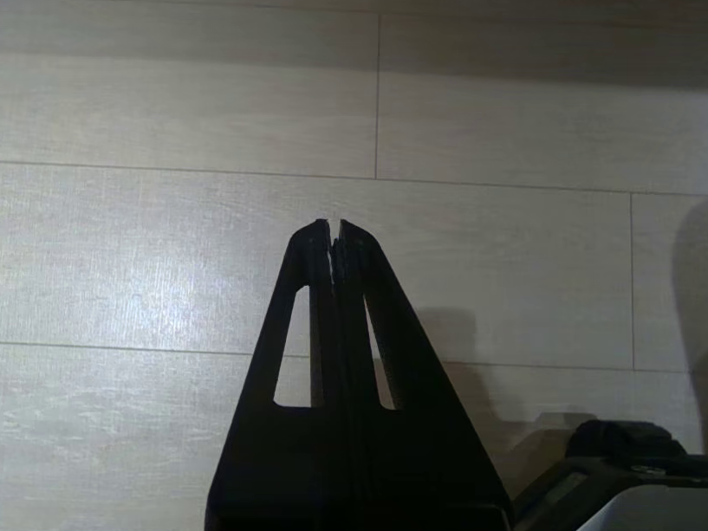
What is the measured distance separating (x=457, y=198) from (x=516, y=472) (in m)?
0.30

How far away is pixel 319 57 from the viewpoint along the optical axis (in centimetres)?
63.3

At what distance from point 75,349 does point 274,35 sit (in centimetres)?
40.9

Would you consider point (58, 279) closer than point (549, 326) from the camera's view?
Yes

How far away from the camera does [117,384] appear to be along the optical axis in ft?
1.86

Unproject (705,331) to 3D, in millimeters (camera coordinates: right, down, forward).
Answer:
(382, 72, 666)

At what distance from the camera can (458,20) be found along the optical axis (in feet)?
2.16

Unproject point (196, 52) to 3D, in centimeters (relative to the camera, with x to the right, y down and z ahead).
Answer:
(-17.7, -24.1, 61.3)

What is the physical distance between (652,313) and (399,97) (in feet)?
1.20

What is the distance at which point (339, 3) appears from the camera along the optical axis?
64.1 centimetres

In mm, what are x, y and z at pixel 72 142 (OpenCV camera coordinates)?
(-310, -137, 585)

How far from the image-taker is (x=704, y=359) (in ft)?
2.17

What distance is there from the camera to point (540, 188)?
655 millimetres

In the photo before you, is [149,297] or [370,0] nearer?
[149,297]

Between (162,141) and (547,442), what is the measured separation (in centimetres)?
52.8

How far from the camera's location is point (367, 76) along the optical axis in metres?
0.64

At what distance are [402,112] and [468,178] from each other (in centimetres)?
10.4

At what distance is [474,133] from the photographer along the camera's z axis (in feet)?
2.13

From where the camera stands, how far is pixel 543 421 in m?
0.63

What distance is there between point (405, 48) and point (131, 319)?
1.408ft
